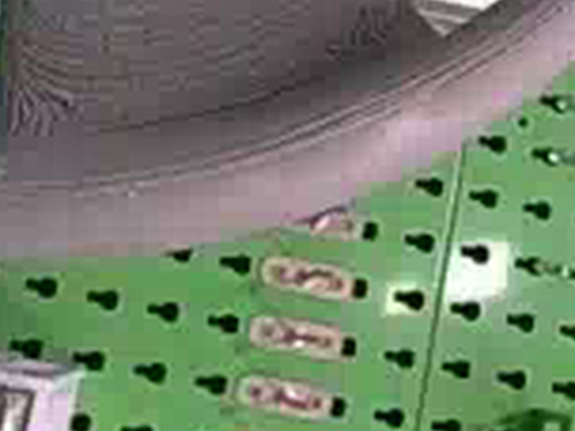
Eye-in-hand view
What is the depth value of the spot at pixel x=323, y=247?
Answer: Looks like 69.5 centimetres.
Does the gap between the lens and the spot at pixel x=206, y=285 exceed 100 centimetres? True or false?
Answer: false
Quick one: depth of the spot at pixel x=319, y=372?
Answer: The camera is 68.0 centimetres from the spot at pixel x=319, y=372.
